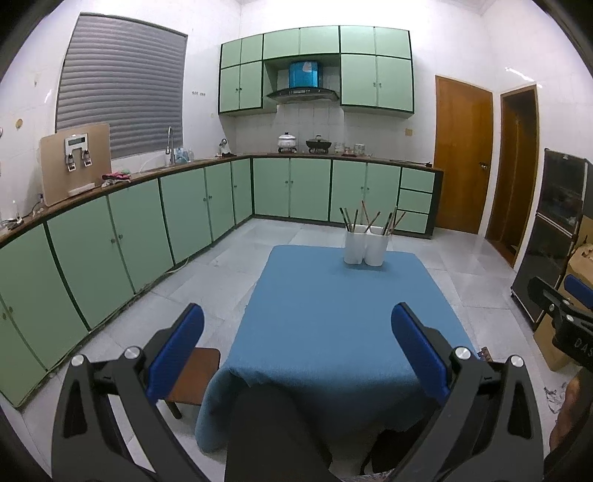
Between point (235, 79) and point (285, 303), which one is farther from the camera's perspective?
point (235, 79)

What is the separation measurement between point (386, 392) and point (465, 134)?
3.12 metres

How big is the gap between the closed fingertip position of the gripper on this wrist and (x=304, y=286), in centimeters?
55.0

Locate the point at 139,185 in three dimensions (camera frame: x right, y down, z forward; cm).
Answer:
(-102.1, -37.4, 117.8)

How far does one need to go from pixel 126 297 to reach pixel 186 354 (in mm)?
1551

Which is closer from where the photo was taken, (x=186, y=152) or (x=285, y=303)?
(x=285, y=303)

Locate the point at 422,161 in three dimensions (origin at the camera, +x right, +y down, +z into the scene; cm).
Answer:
(156.6, -103.5, 243.7)

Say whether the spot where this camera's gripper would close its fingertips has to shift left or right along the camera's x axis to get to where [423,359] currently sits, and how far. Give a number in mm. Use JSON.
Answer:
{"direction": "right", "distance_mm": 54}

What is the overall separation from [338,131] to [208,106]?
5.505ft

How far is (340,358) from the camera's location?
0.43 metres

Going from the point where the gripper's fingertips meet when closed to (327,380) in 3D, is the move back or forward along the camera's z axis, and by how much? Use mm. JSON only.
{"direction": "forward", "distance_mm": 254}

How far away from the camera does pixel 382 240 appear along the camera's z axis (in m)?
0.73

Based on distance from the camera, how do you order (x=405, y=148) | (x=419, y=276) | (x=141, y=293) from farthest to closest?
(x=405, y=148) → (x=141, y=293) → (x=419, y=276)

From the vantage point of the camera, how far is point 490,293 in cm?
133.5

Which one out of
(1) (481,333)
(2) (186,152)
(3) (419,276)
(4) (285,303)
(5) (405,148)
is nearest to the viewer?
(4) (285,303)

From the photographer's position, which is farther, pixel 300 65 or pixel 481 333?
pixel 300 65

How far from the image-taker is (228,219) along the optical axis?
2.28 m

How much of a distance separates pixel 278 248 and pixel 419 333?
823mm

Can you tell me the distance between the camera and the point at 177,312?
1.22 metres

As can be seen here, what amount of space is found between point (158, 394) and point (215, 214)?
2120mm

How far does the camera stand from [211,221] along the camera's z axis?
199.2 centimetres

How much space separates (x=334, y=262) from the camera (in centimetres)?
79.9

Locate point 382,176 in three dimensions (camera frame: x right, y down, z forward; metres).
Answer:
(0.875, -0.692, 2.190)

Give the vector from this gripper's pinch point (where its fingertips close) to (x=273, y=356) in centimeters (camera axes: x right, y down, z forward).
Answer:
(-5.2, 20.2, 30.3)

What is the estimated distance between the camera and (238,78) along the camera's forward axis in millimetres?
2236

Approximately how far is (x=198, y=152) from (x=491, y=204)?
12.508 feet

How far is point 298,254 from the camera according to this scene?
85.5 cm
